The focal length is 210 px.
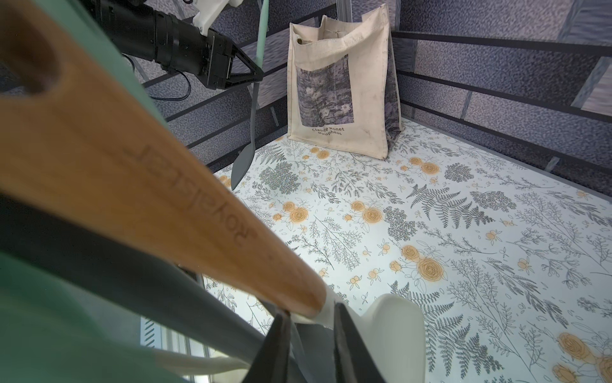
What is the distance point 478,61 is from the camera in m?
0.49

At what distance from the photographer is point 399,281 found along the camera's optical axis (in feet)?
1.23

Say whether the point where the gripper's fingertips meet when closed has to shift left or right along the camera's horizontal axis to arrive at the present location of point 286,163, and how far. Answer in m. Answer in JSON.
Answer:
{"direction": "left", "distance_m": 0.070}

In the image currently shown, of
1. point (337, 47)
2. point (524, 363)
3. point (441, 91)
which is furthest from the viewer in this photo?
point (441, 91)

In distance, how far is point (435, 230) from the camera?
0.42m

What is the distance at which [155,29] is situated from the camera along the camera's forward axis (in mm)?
254

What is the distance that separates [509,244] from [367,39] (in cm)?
45.7

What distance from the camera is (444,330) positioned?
12.45 inches

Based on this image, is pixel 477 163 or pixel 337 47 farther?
pixel 477 163

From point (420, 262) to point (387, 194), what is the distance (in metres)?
0.16

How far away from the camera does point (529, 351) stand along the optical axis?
282 millimetres

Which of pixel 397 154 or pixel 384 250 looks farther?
pixel 397 154

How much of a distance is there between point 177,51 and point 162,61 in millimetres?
23

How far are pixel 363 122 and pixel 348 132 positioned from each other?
50 millimetres

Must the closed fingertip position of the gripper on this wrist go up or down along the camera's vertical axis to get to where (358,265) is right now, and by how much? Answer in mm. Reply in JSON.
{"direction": "down", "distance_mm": 77}

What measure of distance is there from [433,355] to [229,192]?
37.6 cm

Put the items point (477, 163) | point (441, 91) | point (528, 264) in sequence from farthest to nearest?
point (441, 91), point (477, 163), point (528, 264)

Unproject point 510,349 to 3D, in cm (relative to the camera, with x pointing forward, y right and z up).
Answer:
(28.7, 27.1, -19.6)

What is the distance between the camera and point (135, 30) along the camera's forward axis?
9.54 inches

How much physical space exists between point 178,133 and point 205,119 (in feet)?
0.29

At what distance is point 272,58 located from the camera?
2.262ft

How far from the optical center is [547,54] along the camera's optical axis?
1.303 feet

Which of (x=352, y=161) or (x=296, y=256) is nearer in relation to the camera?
(x=296, y=256)

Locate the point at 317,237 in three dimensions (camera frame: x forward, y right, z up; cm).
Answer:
(47.0, 1.9, -9.0)

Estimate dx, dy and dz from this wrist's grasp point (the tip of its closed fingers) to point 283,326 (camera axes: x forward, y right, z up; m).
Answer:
(-0.016, -0.010, 0.005)

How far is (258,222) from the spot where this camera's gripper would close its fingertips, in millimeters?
53

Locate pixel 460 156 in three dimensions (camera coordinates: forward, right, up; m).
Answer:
(0.530, 0.375, 0.084)
